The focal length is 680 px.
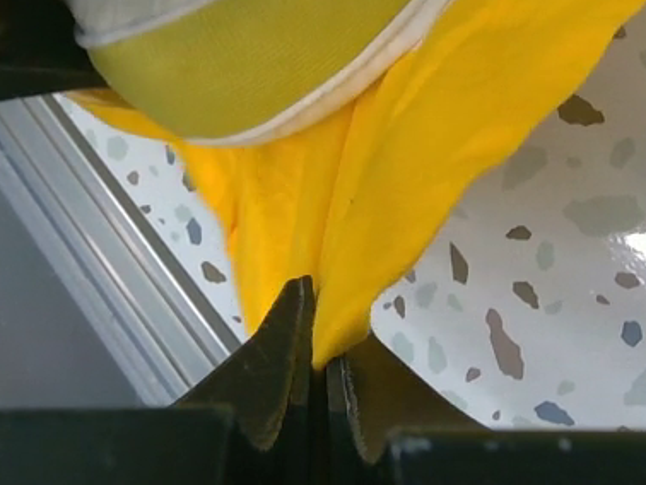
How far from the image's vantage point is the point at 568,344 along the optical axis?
10.61 inches

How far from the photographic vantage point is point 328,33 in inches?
6.93

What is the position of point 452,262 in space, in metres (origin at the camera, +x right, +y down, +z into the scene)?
(0.056, 0.008, 0.293)

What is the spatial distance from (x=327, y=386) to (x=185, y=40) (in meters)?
0.12

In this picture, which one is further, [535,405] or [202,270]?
[202,270]

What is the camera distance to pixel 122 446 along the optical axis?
0.110 feet

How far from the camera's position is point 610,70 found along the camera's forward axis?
23.9 centimetres

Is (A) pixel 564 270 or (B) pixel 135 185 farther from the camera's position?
(B) pixel 135 185

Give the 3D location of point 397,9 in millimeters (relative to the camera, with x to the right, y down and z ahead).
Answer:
(20, -62, 176)

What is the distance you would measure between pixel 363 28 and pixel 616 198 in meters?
0.13

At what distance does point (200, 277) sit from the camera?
1.273ft

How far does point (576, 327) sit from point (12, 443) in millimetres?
261

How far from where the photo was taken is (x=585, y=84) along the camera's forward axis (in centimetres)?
24.5

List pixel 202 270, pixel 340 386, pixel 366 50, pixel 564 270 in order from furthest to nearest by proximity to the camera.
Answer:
1. pixel 202 270
2. pixel 564 270
3. pixel 366 50
4. pixel 340 386

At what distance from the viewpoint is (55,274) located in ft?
1.55

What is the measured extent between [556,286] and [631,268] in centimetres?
3.0

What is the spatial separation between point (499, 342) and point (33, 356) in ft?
1.23

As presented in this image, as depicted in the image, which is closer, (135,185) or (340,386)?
(340,386)

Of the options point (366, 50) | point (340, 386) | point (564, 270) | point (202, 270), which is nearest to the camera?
point (340, 386)

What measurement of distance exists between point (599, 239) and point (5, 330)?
1.491 ft

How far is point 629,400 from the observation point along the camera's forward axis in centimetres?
26.0

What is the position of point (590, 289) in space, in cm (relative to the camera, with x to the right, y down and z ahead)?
(10.4, 1.8, 26.0)

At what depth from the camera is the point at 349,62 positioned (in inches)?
6.98
